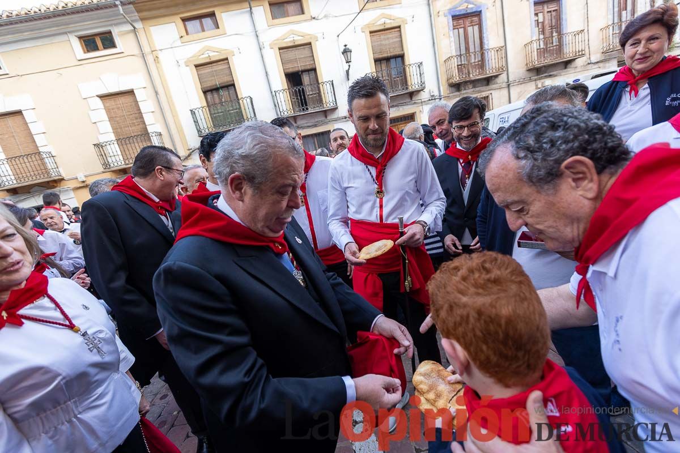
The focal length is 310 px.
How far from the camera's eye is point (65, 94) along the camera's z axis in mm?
11961

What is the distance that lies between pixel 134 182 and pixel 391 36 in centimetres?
1420

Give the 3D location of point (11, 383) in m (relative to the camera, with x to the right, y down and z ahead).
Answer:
(-1.29, 0.62, 1.21)

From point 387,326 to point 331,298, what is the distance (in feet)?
1.27

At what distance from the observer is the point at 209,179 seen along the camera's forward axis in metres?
3.24

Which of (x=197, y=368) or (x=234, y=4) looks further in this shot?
(x=234, y=4)

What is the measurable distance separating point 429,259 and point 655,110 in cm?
240

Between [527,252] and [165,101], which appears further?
[165,101]

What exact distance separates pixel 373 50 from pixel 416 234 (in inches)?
543

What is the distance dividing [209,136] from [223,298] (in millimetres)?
2290

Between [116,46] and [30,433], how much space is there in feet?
51.6

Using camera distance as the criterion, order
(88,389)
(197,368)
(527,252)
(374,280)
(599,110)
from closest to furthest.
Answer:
(197,368), (88,389), (527,252), (374,280), (599,110)

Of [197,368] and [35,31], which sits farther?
[35,31]

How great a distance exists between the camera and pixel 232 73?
518 inches

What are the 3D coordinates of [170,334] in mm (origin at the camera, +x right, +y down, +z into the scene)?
(-630, 404, 1147)

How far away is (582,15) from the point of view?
14.1m

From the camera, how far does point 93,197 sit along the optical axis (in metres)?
2.38

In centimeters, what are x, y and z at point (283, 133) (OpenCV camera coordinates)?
(-25, -41, 136)

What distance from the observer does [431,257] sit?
3434 mm

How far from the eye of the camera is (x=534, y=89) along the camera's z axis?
47.9 feet

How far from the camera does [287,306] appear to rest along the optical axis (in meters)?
1.33

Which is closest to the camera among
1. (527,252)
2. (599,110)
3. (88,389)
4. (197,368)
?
(197,368)

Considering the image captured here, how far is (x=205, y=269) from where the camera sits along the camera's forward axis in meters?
1.19
